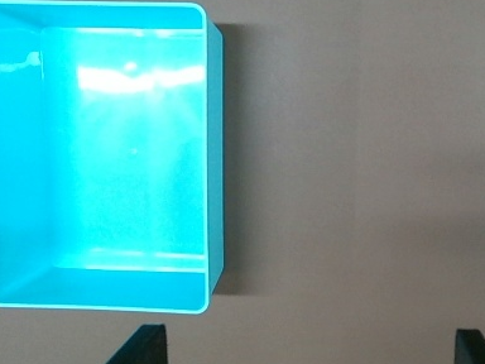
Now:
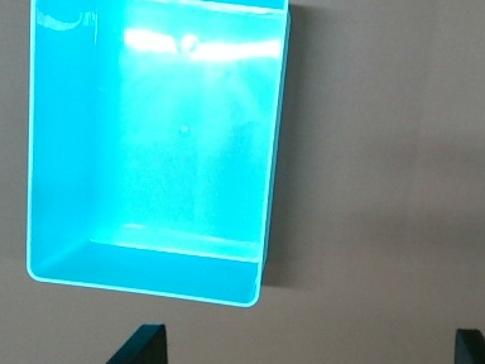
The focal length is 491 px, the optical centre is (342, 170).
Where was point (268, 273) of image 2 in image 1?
[225, 282]
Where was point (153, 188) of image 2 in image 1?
[109, 211]
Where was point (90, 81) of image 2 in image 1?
[40, 115]
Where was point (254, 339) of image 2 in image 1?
[220, 349]
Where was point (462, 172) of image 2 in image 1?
[403, 168]
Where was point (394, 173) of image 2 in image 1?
[337, 175]
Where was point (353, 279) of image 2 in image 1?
[309, 282]
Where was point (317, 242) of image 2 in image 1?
[271, 248]
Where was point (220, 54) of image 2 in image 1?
[160, 78]
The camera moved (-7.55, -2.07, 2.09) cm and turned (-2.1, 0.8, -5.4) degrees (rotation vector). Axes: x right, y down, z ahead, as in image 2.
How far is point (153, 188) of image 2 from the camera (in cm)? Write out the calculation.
In image 1: (109, 211)
Lens distortion: small
With the camera's turn undone = (109, 211) rotated by (2.1, -0.8, 5.4) degrees = (99, 171)
Parallax in x = 99 - 153 = -54 px
Pixels from centre = 99 - 342 = -243 px
Depth = (focal length · move right - pixels from centre · move ahead) / parallax = (491 · (-7.55) - (-243) · 2.09) / (-54) = (-3707.05 - (-507.87)) / (-54) = -3199.18 / (-54) = 59.2 cm
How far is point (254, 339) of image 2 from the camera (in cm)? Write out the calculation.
In image 1: (220, 349)
Lens distortion: small
With the camera's turn undone = (220, 349) rotated by (2.1, -0.8, 5.4) degrees = (199, 317)
Parallax in x = 199 - 254 = -55 px
Pixels from centre = 199 - 342 = -143 px
Depth = (focal length · move right - pixels from centre · move ahead) / parallax = (491 · (-7.55) - (-143) · 2.09) / (-55) = (-3707.05 - (-298.87)) / (-55) = -3408.18 / (-55) = 62.0 cm
